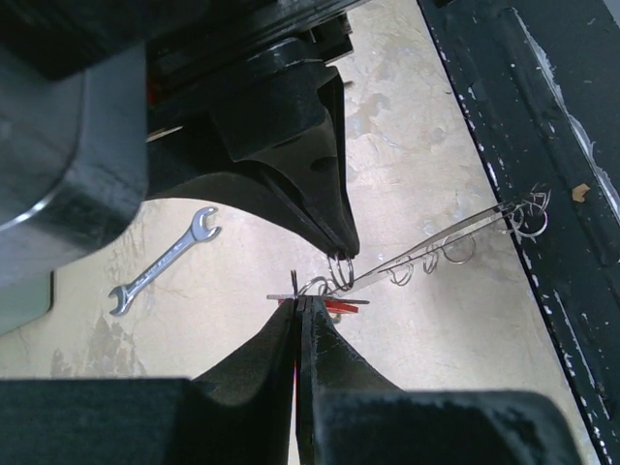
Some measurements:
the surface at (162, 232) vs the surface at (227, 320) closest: surface at (227, 320)
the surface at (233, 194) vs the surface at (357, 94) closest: surface at (233, 194)
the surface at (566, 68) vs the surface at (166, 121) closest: surface at (166, 121)
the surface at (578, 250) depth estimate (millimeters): 263
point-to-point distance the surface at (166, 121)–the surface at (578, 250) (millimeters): 272
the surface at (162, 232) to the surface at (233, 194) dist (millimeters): 366
